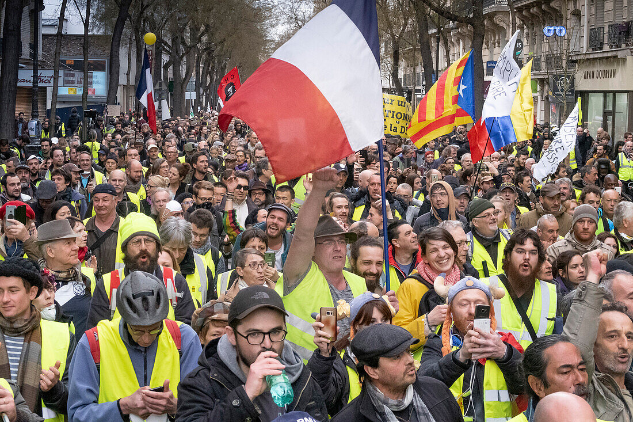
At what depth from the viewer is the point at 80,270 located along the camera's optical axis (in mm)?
5699

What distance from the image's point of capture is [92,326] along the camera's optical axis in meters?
4.83

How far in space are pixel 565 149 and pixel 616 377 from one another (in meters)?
8.45

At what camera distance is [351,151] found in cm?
508

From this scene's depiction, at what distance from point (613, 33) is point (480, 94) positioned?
14530 millimetres

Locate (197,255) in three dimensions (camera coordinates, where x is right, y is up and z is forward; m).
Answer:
(-1.00, -0.37, 6.54)

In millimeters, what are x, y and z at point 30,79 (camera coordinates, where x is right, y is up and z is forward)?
(-18845, 8674, 51344)

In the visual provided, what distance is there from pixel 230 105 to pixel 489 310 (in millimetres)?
2268

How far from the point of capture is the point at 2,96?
1927 centimetres

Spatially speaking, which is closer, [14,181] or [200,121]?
[14,181]

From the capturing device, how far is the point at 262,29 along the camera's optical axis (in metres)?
70.6

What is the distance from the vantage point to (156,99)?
117 ft

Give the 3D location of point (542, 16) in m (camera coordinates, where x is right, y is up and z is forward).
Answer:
(12.28, 10.57, 42.41)

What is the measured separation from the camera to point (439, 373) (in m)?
3.89

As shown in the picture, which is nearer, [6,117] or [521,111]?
[521,111]

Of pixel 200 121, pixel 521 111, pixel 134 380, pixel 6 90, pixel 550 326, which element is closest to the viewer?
pixel 134 380

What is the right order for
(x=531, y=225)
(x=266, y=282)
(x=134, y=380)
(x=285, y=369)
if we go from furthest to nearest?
(x=531, y=225)
(x=266, y=282)
(x=134, y=380)
(x=285, y=369)

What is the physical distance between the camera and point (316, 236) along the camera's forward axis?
4.88 metres

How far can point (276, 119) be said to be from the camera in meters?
5.05

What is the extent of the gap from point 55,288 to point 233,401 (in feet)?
9.12

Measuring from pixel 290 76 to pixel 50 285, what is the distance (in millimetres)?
2075

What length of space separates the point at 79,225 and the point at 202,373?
3.67 meters

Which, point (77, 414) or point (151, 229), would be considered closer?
point (77, 414)
